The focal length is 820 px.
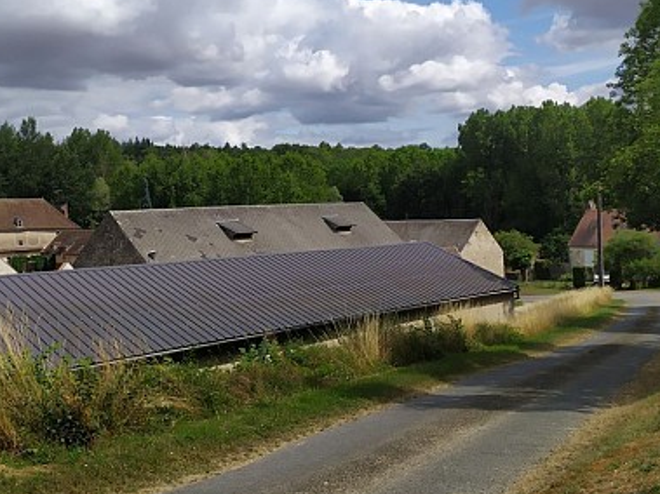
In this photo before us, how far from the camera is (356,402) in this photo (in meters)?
14.1

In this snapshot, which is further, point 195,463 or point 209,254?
point 209,254

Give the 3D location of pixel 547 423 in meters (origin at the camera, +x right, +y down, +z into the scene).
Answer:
(3.28, 2.68, 12.99)

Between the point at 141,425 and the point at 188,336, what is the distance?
5480 millimetres

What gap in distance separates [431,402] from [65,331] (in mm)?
6775

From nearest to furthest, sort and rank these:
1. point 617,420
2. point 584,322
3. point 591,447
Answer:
point 591,447
point 617,420
point 584,322

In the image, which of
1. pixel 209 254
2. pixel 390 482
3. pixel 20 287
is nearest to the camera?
pixel 390 482

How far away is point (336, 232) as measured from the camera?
172ft

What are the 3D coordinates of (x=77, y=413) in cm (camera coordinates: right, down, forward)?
(-314, 207, 1002)

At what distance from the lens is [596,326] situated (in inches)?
1412

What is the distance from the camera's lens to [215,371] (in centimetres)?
1359

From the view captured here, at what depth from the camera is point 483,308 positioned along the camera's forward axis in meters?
29.2

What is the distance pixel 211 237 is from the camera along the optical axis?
45.7 metres

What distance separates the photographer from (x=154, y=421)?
11.0 meters

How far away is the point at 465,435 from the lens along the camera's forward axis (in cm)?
1167

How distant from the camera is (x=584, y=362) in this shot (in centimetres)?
2235

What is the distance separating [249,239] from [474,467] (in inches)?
1500

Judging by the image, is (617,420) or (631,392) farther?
(631,392)

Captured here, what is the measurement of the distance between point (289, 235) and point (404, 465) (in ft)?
132

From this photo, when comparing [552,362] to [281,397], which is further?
[552,362]

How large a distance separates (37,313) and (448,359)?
32.5 feet

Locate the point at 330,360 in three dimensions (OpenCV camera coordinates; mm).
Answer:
(-25, 2299, 16766)

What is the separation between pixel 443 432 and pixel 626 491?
12.8ft
